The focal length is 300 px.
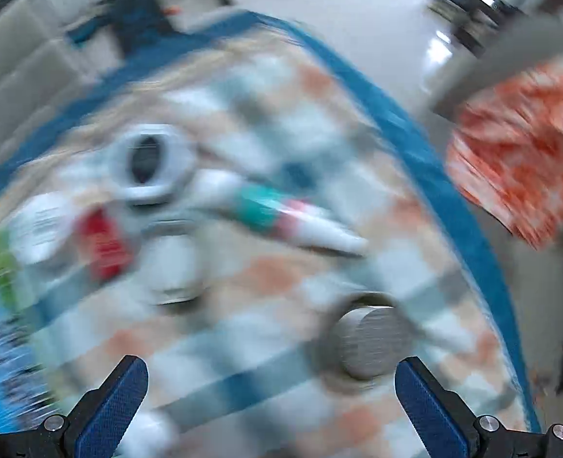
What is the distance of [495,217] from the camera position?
2.080 feet

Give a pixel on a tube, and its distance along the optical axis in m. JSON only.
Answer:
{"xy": [291, 214], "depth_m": 0.229}

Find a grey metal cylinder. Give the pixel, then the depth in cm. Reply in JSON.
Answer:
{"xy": [369, 341], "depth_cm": 18.7}

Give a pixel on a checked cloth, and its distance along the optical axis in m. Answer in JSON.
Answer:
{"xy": [272, 428], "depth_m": 0.208}

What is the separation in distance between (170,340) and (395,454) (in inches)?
9.22

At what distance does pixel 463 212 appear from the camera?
0.828 ft

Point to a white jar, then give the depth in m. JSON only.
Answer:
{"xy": [173, 268], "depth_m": 0.231}

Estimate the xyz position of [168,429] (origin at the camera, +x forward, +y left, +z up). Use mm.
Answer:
(206, 99, -174)

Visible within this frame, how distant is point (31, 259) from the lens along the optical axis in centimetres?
20.9

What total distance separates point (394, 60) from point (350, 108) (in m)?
1.606

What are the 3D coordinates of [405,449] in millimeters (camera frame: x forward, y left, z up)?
(205, -121, -200)

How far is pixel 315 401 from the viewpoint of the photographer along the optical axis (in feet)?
0.704

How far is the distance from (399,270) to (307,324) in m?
0.091

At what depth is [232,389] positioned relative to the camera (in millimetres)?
217

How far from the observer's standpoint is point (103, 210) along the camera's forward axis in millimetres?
253

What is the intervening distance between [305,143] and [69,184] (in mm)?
245

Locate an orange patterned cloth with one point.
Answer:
[544, 137]

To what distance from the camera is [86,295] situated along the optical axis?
0.772 ft

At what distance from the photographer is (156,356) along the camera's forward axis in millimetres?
224

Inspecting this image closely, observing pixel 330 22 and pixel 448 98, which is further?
pixel 330 22

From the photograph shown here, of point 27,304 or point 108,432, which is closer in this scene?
point 108,432

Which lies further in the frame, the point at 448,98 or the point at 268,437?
the point at 448,98
